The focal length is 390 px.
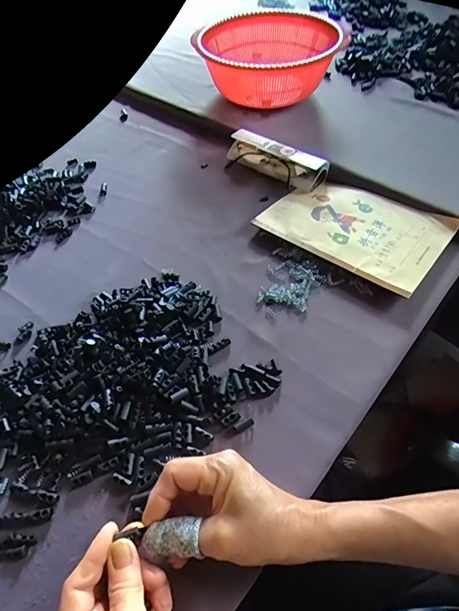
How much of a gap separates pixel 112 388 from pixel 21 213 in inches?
12.86

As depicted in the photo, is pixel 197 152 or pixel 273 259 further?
pixel 197 152

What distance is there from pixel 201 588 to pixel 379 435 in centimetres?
50.3

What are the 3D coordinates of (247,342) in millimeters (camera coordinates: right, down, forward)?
(19, 39, 408)

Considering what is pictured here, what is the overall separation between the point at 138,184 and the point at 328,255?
1.042ft

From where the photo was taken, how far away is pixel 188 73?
790 mm

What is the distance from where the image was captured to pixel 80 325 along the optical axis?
1.333 feet

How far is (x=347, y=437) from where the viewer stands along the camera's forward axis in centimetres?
34.3

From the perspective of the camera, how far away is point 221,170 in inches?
24.05

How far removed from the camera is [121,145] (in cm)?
67.2

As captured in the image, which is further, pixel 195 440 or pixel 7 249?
pixel 7 249

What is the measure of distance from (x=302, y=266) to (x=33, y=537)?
373mm

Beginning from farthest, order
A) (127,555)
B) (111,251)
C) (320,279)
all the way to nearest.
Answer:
(111,251), (320,279), (127,555)

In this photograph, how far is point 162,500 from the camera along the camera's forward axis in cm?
26.8

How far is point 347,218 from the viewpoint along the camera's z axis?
50.3cm

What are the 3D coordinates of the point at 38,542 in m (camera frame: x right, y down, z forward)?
(-0.152, 0.189, 0.303)

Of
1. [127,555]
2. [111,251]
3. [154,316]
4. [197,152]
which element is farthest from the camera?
[197,152]

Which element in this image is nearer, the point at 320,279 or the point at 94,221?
the point at 320,279

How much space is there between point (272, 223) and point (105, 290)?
0.23m

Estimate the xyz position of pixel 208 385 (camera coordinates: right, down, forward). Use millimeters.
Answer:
(-20, 77, 368)

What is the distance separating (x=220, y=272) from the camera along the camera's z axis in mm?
474

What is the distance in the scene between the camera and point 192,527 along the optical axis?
10.08 inches

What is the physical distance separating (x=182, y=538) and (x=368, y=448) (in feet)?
1.74
